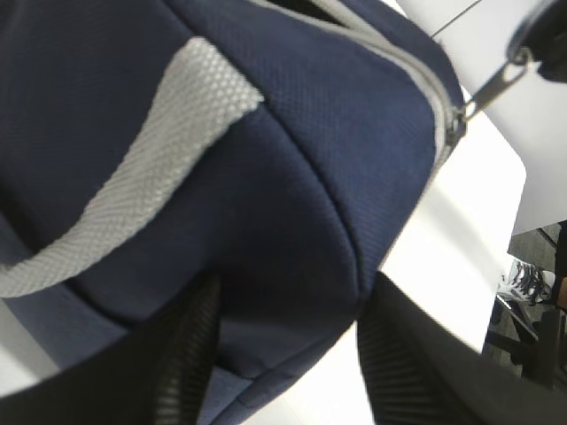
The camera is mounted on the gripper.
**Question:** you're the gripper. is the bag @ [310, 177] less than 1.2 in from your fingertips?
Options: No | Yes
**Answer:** No

